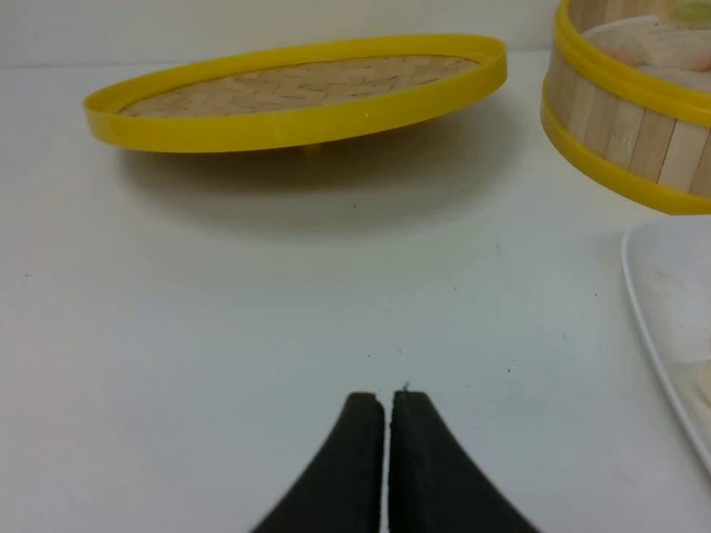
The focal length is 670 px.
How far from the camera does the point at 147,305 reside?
1.139 ft

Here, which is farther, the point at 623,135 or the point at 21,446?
the point at 623,135

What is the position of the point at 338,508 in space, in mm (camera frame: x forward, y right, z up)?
(77, -2, -28)

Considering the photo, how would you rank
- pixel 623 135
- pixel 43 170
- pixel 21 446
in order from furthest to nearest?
pixel 43 170 > pixel 623 135 > pixel 21 446

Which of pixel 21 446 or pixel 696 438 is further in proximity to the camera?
pixel 21 446

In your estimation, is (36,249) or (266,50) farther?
(266,50)

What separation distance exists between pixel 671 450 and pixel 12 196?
401mm

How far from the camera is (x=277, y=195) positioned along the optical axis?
423 millimetres

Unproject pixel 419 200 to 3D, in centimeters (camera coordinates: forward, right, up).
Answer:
(41.0, 3.9, 4.0)

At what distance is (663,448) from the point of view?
10.50 inches

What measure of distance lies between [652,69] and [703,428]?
0.294 meters

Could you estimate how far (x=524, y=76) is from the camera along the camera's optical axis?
0.539 meters

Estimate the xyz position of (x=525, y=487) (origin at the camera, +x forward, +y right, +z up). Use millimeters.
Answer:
(256, 66, -85)

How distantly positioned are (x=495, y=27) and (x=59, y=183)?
1.196 feet

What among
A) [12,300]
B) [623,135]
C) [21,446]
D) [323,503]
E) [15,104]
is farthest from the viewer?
[15,104]

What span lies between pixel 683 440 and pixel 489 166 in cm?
22.2

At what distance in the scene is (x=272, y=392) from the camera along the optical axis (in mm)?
296

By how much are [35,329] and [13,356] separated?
0.018 metres

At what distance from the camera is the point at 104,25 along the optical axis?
0.567 meters

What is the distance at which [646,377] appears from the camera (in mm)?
293

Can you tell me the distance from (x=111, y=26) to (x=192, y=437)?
0.417m

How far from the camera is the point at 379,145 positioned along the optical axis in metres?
0.466

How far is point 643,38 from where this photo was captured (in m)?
0.489
